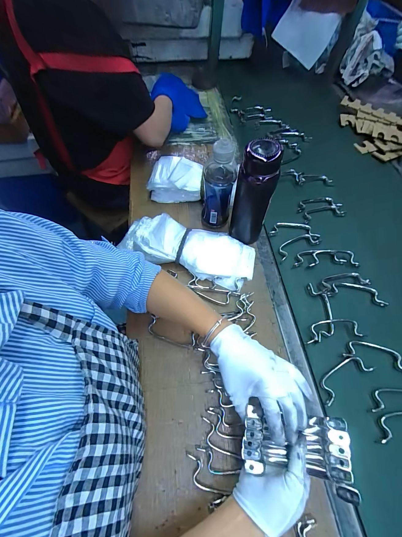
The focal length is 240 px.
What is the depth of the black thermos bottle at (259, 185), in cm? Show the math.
Edge pixels: (268, 138), (241, 242)
Physical span: about 22.6 cm
Span in pixels = sqrt((268 - 241)^2 + (242 - 138)^2) = 107 px
Depth = focal length * physical span / span in pixels = 240 * 22.6 / 107 = 50.7 cm
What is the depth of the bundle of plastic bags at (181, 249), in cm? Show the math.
Edge pixels: (129, 227), (253, 271)
Physical span: about 30.6 cm
Span in pixels = sqrt((253 - 129)^2 + (271 - 227)^2) = 132 px
Depth = focal length * physical span / span in pixels = 240 * 30.6 / 132 = 55.6 cm
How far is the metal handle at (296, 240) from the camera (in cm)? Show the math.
Edge pixels: (278, 254), (317, 235)
Physical span: about 10.6 cm
Span in pixels = sqrt((317 - 278)^2 + (254 - 235)^2) = 43 px
Depth = focal length * physical span / span in pixels = 240 * 10.6 / 43 = 59.2 cm
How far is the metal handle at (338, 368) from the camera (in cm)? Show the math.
Edge pixels: (325, 407), (373, 367)
Physical span: about 11.6 cm
Span in pixels = sqrt((373 - 325)^2 + (407 - 367)^2) = 62 px
Depth = focal length * physical span / span in pixels = 240 * 11.6 / 62 = 44.9 cm
